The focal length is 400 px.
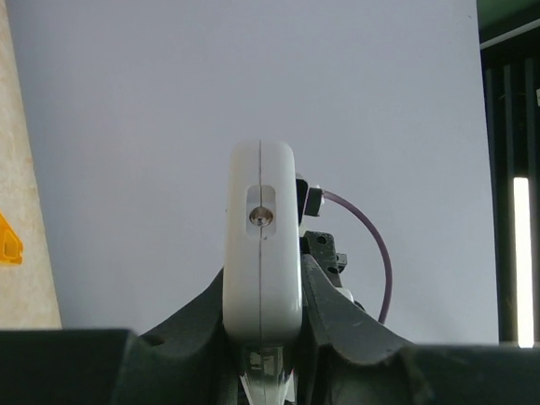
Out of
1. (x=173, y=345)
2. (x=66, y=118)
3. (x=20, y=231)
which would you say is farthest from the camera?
(x=66, y=118)

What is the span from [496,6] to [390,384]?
295.2cm

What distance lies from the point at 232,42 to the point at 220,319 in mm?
792

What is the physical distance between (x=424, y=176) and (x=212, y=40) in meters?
0.535

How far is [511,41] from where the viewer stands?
2.460 meters

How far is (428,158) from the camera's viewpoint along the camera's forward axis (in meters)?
0.889

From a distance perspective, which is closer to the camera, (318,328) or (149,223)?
(318,328)

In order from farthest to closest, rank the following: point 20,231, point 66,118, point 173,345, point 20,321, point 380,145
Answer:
point 380,145 → point 66,118 → point 20,231 → point 20,321 → point 173,345

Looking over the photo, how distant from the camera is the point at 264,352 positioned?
0.301 ft

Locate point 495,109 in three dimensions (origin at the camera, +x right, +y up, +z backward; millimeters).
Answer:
(1472, 606, -2611)

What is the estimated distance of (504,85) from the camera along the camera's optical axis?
2.590 metres

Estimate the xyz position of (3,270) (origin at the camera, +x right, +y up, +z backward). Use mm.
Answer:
(-369, -93, -553)

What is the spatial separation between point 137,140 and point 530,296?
8.166 ft

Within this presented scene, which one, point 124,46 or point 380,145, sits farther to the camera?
point 380,145

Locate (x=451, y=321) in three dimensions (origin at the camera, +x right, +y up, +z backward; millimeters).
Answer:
(427, -279, -934)

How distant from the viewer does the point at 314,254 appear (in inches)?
11.11

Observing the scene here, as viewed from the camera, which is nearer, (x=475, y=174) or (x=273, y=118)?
(x=273, y=118)

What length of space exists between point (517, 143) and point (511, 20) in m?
0.745

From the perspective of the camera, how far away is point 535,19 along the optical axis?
2.333 m

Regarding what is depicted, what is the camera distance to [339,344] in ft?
0.250

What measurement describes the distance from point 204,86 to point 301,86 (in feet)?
0.645

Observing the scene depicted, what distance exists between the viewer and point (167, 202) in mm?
805

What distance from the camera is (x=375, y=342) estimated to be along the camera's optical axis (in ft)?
0.260
